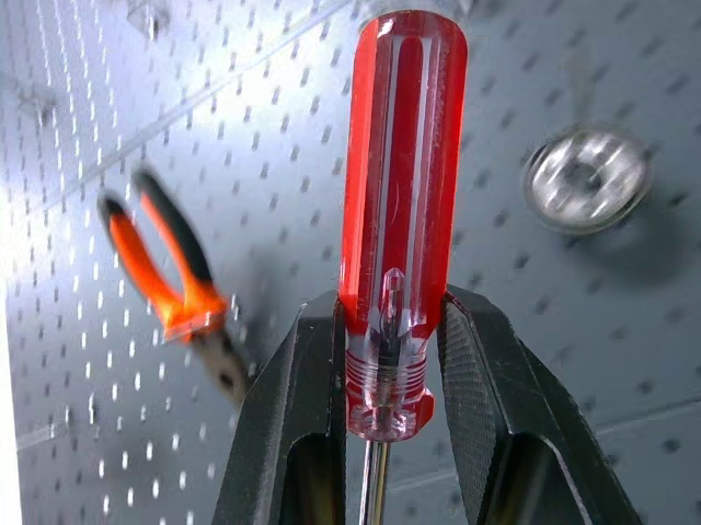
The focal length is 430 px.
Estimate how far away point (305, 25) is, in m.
0.294
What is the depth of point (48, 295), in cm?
38.2
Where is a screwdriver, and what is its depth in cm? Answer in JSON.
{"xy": [410, 70], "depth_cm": 8.4}
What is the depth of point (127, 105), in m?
0.367
